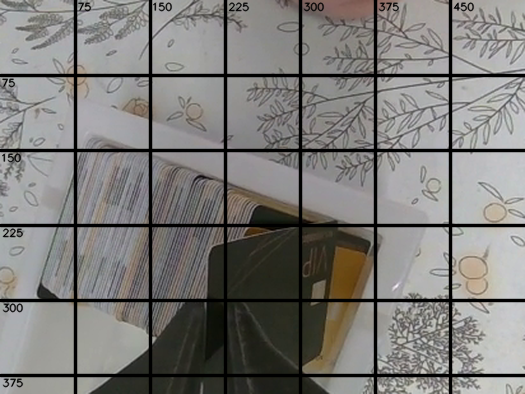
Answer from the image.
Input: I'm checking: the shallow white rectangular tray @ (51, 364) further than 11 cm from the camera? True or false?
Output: true
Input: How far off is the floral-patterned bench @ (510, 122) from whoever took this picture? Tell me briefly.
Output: 23.2 cm.
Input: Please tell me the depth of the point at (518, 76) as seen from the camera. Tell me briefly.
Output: 23.3 cm, roughly.
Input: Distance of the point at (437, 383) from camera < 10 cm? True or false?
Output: false
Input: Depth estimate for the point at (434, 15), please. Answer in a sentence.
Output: It's about 24.0 cm away.
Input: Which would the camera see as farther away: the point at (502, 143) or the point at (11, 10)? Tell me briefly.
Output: the point at (11, 10)
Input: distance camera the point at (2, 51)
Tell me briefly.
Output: 27.6 cm or so.
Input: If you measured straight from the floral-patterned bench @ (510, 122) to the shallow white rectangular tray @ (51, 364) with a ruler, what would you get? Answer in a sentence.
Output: I get 23.7 cm.
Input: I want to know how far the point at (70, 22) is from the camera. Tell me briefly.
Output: Roughly 27.0 cm.
